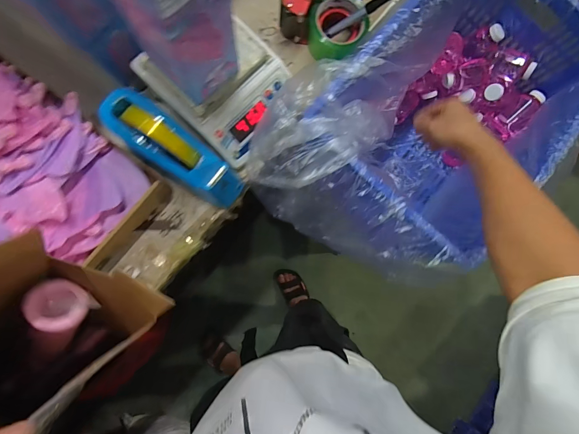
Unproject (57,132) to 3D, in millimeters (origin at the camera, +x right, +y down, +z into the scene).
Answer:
(-323, -119, 451)

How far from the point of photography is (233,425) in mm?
285

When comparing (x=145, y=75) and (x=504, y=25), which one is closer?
(x=145, y=75)

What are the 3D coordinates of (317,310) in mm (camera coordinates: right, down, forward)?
(60, 193, 631)

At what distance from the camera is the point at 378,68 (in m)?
0.484

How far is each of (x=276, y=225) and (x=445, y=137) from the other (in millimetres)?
870

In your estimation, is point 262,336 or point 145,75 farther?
point 262,336

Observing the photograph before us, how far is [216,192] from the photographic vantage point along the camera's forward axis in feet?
1.492

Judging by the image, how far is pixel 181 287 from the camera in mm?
1113

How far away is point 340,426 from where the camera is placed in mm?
234

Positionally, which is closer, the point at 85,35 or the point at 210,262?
the point at 85,35

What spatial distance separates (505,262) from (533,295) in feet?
0.172

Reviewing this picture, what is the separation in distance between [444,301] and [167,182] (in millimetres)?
1104

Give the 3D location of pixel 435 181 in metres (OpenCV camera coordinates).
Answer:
(0.362, -0.088, 0.748)

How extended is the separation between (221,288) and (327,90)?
2.973ft

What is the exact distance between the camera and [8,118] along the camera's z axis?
43.9cm

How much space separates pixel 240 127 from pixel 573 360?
472 mm

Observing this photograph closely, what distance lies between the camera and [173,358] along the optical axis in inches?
43.61

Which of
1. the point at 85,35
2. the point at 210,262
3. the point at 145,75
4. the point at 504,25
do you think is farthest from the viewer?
the point at 210,262

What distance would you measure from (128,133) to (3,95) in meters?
0.177

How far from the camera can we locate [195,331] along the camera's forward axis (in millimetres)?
1140

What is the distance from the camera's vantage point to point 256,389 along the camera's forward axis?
1.090ft

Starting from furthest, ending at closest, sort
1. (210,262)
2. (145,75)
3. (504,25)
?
(210,262) → (504,25) → (145,75)
